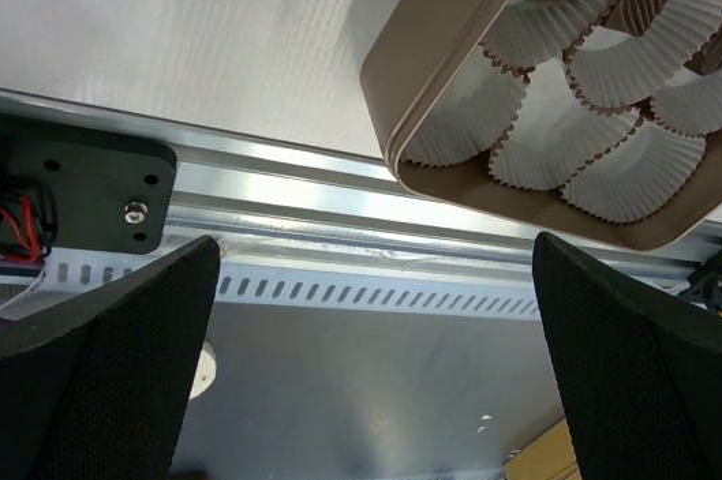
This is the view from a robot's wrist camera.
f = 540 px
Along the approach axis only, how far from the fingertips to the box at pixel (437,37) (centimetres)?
Approx. 7.7 centimetres.

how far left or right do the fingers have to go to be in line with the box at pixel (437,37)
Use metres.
Maybe 0.023 metres to the right.

